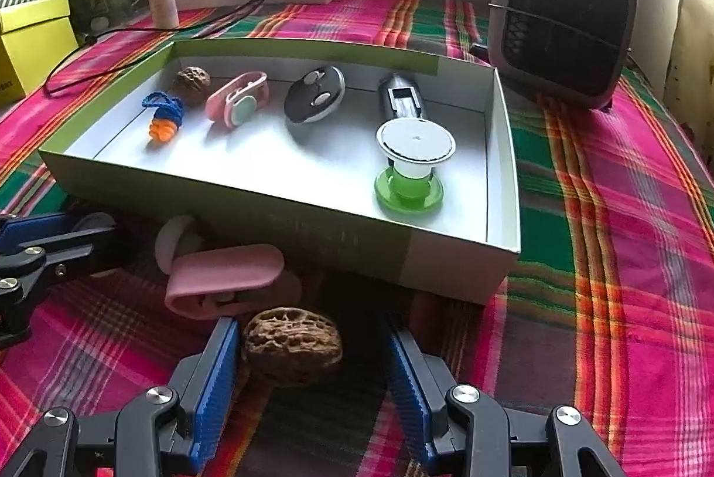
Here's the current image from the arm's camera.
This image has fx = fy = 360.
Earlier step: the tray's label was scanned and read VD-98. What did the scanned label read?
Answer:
VD-98
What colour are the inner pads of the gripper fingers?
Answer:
Blue
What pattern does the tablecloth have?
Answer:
It has a multicoloured plaid pattern.
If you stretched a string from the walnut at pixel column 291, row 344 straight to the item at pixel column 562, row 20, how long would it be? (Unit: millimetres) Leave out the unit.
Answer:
277
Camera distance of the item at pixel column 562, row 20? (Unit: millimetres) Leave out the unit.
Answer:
178
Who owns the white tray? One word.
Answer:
Unknown
